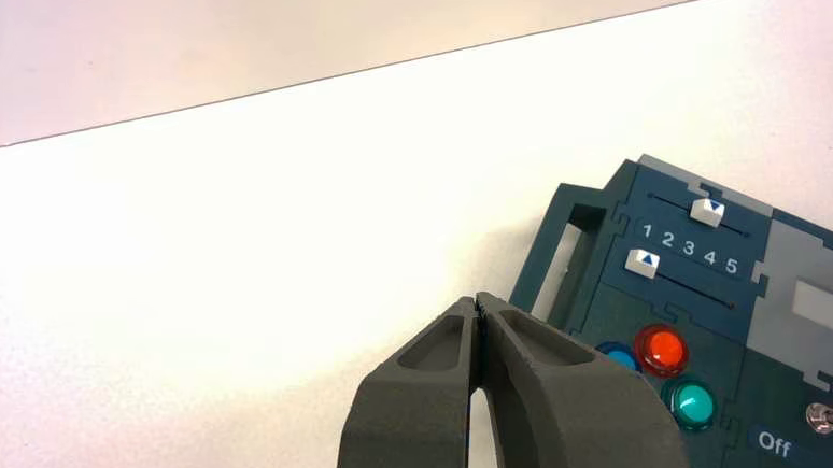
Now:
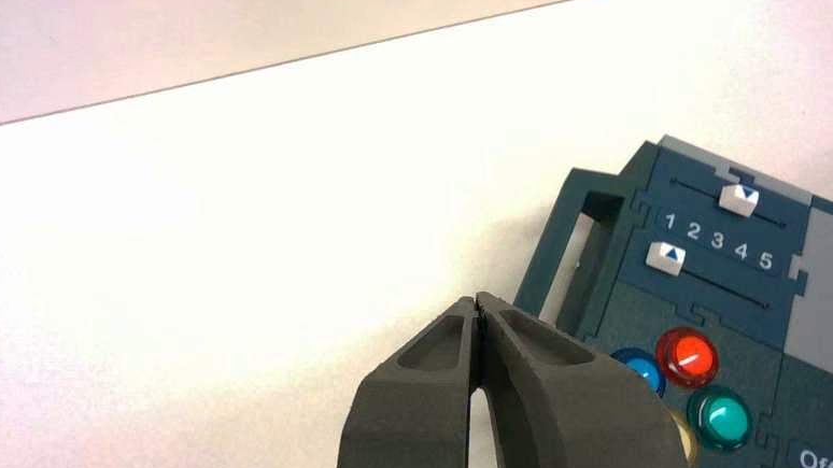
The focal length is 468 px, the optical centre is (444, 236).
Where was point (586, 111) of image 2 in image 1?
[574, 131]
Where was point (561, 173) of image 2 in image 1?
[551, 188]
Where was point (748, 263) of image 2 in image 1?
[715, 268]
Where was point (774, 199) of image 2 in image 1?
[739, 211]
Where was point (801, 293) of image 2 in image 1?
[762, 294]
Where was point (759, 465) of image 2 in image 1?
[723, 445]
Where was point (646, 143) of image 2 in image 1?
[626, 161]
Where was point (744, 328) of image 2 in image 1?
[711, 325]
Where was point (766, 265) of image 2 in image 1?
[732, 270]
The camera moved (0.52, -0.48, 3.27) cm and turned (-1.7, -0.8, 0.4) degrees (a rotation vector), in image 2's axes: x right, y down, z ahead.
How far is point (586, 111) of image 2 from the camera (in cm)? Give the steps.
Match in image 1: (574, 131)
Lens distortion: small
With the camera's turn undone = (574, 131) rotated by (1.7, 0.8, -0.4) degrees = (581, 115)
Shift in x = 581 - 586 = -5 px, too small to triangulate
Depth by eye ≈ 40.7 cm
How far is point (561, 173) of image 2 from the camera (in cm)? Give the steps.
Match in image 1: (551, 188)
Lens distortion: small
With the camera's turn undone = (551, 188) rotated by (1.7, 0.8, -0.4) degrees = (558, 173)
Shift in x = 558 - 561 = -3 px, too small to triangulate
Depth by eye ≈ 38.5 cm
